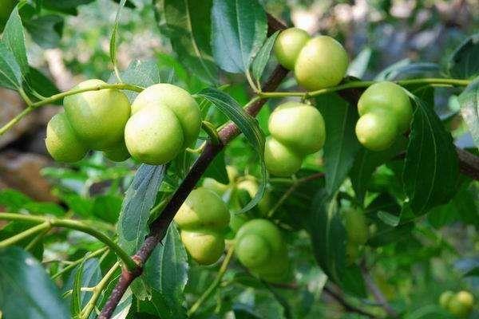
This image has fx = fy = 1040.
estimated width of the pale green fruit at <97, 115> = 2.7 centimetres
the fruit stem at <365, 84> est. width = 0.2 centimetres
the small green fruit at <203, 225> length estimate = 3.5 centimetres
